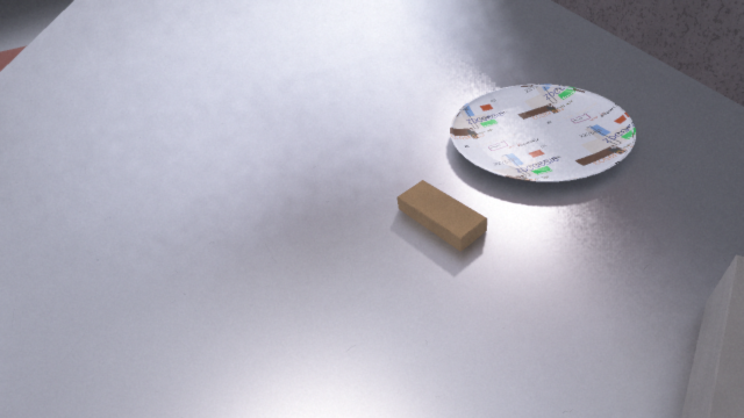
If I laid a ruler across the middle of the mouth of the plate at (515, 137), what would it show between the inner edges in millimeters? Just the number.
179
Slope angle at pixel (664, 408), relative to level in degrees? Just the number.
0
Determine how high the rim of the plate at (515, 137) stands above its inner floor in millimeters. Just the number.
11
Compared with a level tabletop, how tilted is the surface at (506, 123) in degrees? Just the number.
0
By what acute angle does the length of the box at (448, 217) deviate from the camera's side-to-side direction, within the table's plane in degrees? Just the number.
51
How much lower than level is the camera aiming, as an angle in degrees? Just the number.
42
